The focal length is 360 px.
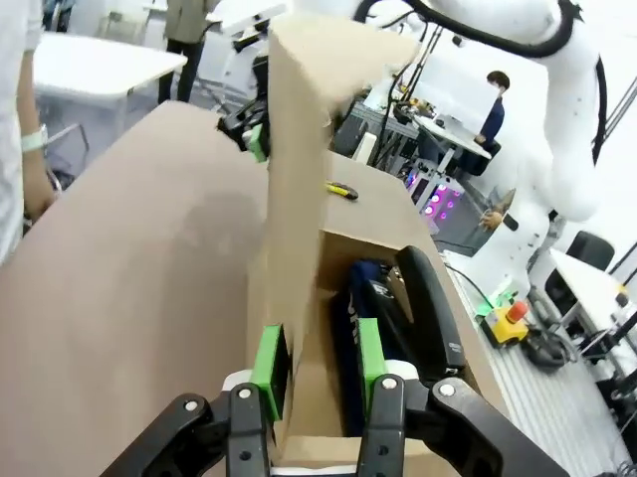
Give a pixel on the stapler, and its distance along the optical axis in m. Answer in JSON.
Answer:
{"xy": [428, 309], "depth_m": 0.265}

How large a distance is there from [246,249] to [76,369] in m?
0.249

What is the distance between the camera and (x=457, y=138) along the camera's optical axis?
222.4 centimetres

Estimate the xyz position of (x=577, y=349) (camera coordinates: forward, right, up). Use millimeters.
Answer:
(801, 729, -296)

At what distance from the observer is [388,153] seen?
2.357 meters

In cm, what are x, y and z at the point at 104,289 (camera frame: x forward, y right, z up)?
(30.5, -20.7, -4.4)

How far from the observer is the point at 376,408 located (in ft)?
0.306

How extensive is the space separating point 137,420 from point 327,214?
43.3cm

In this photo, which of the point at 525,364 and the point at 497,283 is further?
the point at 497,283

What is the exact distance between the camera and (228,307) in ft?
1.166

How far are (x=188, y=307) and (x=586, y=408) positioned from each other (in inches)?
34.67

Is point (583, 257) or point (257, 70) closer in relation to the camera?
point (257, 70)

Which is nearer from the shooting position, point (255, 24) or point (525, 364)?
point (255, 24)

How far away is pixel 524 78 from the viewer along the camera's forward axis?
278.6 cm

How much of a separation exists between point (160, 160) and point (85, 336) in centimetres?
33.8

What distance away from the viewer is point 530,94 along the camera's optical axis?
272.6 centimetres

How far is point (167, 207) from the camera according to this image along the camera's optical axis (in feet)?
1.441

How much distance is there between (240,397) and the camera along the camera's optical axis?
0.102 meters

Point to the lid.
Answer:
(300,199)
